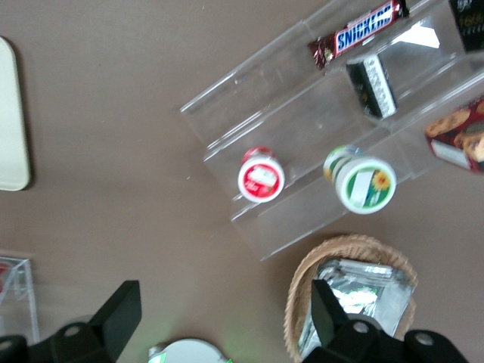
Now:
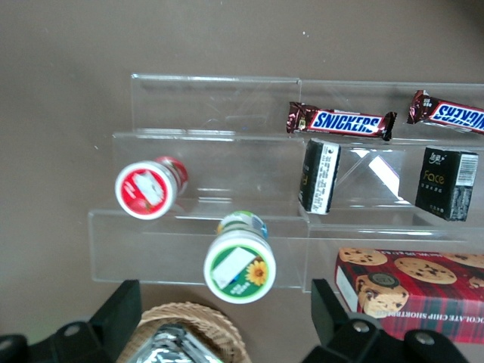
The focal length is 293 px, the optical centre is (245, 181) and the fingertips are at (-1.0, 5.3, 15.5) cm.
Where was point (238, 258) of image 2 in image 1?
[361, 180]
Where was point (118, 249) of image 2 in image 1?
[264, 230]
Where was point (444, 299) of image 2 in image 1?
out of view
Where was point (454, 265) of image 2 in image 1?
out of view
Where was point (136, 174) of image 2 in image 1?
[249, 173]
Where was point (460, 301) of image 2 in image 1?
out of view
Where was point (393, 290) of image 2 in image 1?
out of view
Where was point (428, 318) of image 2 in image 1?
out of view
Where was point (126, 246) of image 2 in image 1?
[269, 225]
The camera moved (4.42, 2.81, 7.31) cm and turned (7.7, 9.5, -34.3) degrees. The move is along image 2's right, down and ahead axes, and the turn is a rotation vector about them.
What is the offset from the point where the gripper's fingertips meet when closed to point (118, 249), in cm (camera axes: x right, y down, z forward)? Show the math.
In image 1: (264, 230)
Lens distortion: small
Corrected for the turn = (264, 230) rotated by (-7.7, -9.5, 34.3) degrees = (174, 258)
Parallax in x = 174 - 118 = 56 px
Pixels from centre = 174 - 245 = -71 px
Depth = (focal length × move right - pixels from centre × move ahead) / parallax = (293 × 4.42 - (-71) × 7.31) / 56 = (1295.06 - (-519.01)) / 56 = 1814.07 / 56 = 32.4 cm
Right of the camera = (x - centre x) × depth / focal length = (118 - 245) × 32.4 / 293 = -14.0 cm
Down from the camera = (y - centre y) × depth / focal length = (249 - 181) × 32.4 / 293 = 7.5 cm
From the fingertips = (right, down, depth) - fingertips = (-14.0, 7.5, 32.4) - (-1.0, 5.3, 15.5) = (-13.0, 2.2, 16.9) cm
Would the fingertips close on that exact spot? no
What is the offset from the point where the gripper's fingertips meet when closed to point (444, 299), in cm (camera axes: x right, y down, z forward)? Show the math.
In image 1: out of view, so can't triangulate
Depth ≈ 22.4 cm
Right of the camera ≈ 15.4 cm
Down from the camera ≈ 9.1 cm
From the fingertips = (right, down, depth) - fingertips = (15.4, 9.1, 22.4) - (-1.0, 5.3, 15.5) = (16.4, 3.8, 6.9) cm
Would the fingertips close on that exact spot? no
